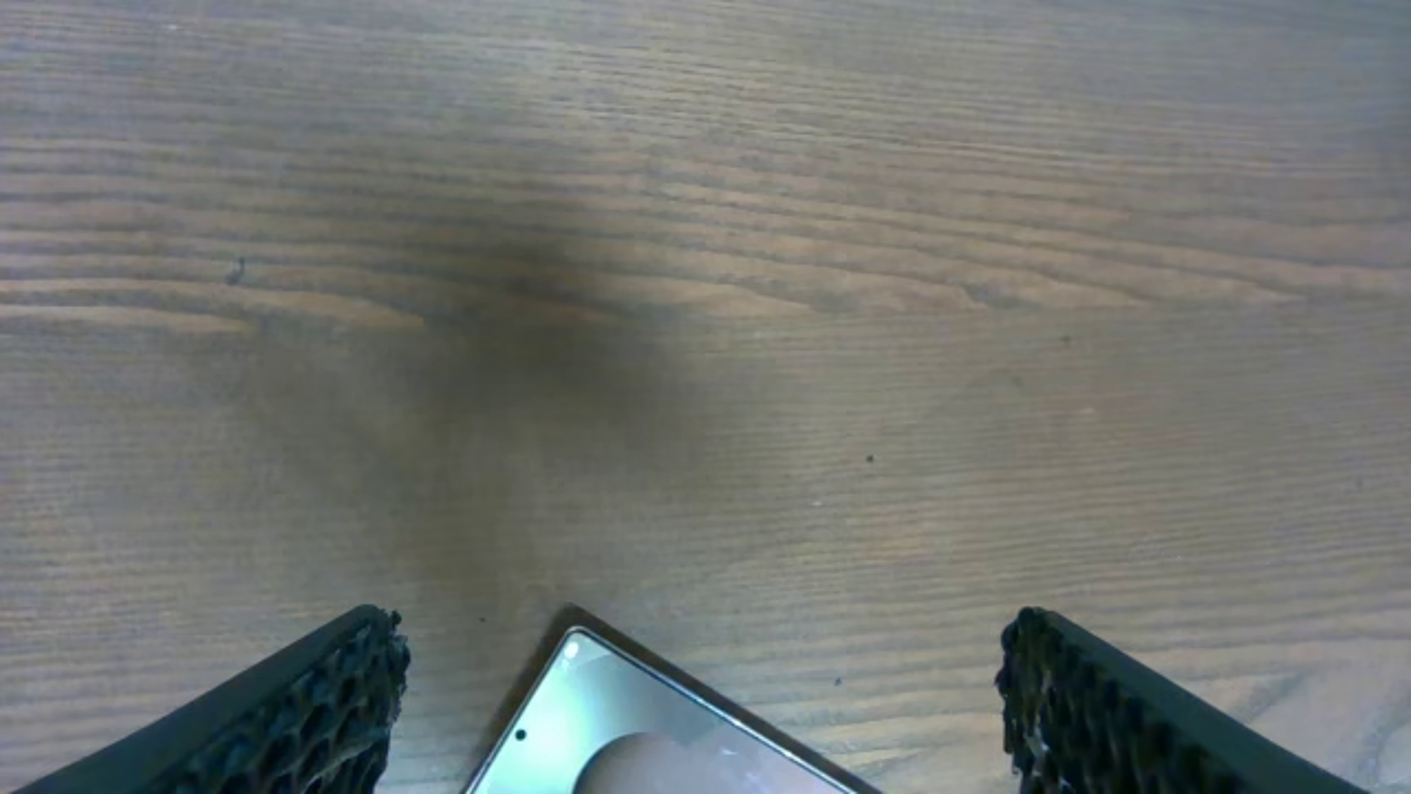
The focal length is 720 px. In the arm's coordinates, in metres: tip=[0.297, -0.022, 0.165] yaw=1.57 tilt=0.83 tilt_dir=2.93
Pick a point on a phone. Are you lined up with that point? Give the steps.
Phone: at (620, 726)
Going straight down, the gripper lands at: (601, 654)
Offset right in the image ≈ 0.008 m
Offset up in the image ≈ -0.023 m
Image right, in the arm's axes = (cos(yaw), sin(yaw)) = (cos(1.57), sin(1.57)) = (0.001, 1.000)
Image up, in the arm's axes = (-sin(yaw), cos(yaw)) = (-1.000, 0.001)
Move = offset right · image right + offset up · image up = 0.008 · (0.001, 1.000) + (-0.023) · (-1.000, 0.001) = (0.023, 0.008) m
Goal = tip + move = (0.297, -0.022) + (0.023, 0.008) = (0.320, -0.014) m
Length of the move = √(0.023² + 0.008²) = 0.024 m
Lined up (within 0.02 m)? 0.024 ≥ 0.02, so no
